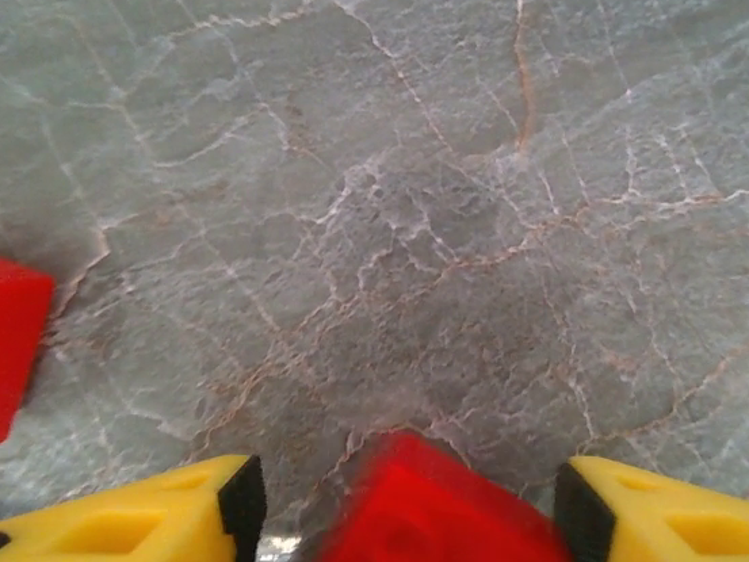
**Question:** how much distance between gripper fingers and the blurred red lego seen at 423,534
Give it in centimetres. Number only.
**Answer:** 1.7

